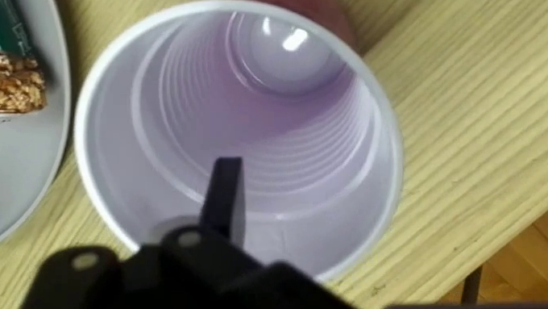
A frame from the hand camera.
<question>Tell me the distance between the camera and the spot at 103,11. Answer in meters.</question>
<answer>0.275</answer>
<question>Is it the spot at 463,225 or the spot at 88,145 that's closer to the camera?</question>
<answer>spot at 88,145</answer>
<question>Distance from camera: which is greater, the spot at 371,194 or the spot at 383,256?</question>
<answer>spot at 383,256</answer>
